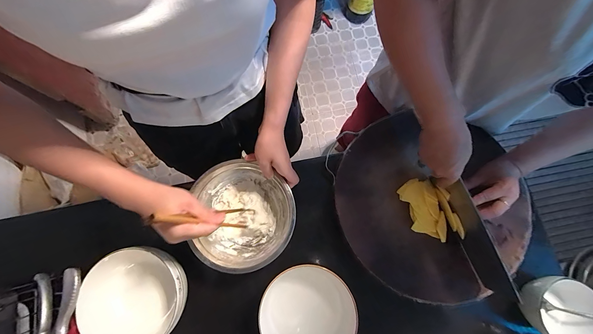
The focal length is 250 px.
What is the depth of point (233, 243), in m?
0.440
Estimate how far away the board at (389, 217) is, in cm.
48.4
